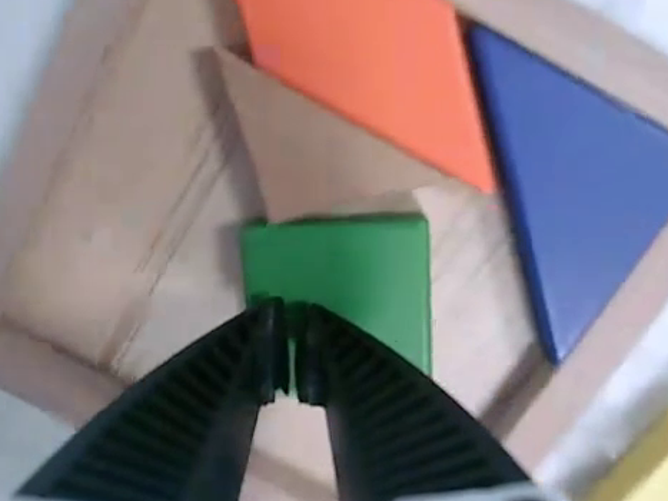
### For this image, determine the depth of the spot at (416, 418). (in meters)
0.09 m

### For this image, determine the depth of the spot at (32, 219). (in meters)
0.13 m

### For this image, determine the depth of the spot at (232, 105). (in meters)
0.12 m

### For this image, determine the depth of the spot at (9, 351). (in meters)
0.13 m

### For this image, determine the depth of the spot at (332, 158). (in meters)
0.12 m

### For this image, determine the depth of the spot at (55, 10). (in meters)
0.12 m

